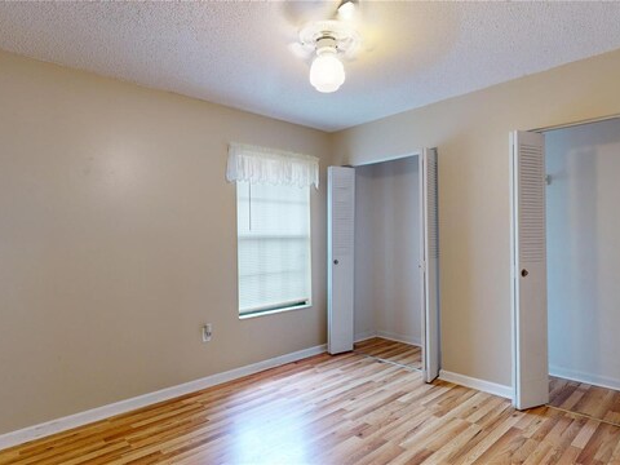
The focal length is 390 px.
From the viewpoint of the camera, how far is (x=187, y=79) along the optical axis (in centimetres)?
280

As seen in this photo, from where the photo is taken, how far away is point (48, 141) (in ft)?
8.13

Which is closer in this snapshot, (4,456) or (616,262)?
(4,456)

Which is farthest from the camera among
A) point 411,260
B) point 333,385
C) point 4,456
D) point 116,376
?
point 411,260

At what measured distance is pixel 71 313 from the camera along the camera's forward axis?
101 inches

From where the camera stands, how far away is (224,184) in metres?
3.37

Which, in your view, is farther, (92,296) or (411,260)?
(411,260)

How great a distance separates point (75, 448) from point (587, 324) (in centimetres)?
389

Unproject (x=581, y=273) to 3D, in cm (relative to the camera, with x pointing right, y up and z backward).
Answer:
(228, -34, -331)

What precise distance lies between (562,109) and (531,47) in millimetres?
556

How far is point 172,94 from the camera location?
120 inches

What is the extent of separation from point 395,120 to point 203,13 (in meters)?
2.24

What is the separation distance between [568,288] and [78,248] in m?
3.89

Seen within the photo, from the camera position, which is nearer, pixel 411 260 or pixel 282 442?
pixel 282 442

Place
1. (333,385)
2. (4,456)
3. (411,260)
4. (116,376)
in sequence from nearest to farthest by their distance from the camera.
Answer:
(4,456)
(116,376)
(333,385)
(411,260)

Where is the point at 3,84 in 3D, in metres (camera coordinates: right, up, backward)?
(-1.87, 0.90, -2.33)

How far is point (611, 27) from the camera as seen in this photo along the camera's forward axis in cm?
221

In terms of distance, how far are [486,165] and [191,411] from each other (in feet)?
9.57

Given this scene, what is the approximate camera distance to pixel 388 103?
3.44m

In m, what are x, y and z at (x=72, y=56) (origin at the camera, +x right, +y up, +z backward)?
(-1.50, 1.11, -2.42)

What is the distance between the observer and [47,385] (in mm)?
2448

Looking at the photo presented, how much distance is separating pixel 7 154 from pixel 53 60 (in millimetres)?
675

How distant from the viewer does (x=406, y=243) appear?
4560 mm
